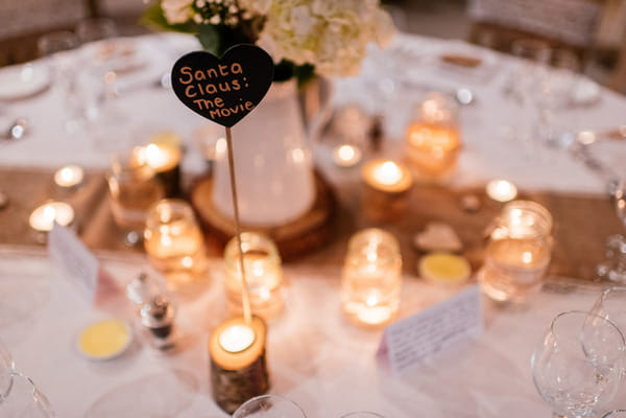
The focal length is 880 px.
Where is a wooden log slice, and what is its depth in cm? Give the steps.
Location: (280, 234)
Edge pixels: (196, 212), (332, 227)
Size in pixels = √((332 − 196)² + (227 − 212)²) = 137 px
Actual size ≈ 19.7 cm
Depth = focal length × actual size / size in pixels = 880 × 19.7 / 137 = 126.5 cm
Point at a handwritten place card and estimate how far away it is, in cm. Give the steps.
Location: (432, 330)
Edge pixels: (378, 354), (480, 304)
Size in pixels = √((480 − 378)² + (354 − 304)²) = 114 px
Actual size ≈ 14.3 cm
Depth = focal length × actual size / size in pixels = 880 × 14.3 / 114 = 110.4 cm
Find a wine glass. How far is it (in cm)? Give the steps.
Location: (526, 88)
Edge pixels: (525, 156), (530, 39)
Size in pixels = √((530 − 525)² + (156 − 39)²) = 117 px
Actual size ≈ 20.5 cm
Depth = focal length × actual size / size in pixels = 880 × 20.5 / 117 = 154.2 cm
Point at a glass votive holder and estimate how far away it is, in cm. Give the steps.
Location: (518, 252)
Edge pixels: (502, 301), (533, 202)
Size in pixels = √((533 − 502)² + (301 − 202)²) = 104 px
Actual size ≈ 13.8 cm
Depth = focal length × actual size / size in pixels = 880 × 13.8 / 104 = 116.8 cm
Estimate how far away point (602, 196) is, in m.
1.39
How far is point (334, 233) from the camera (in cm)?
131.4
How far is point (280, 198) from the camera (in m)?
1.24
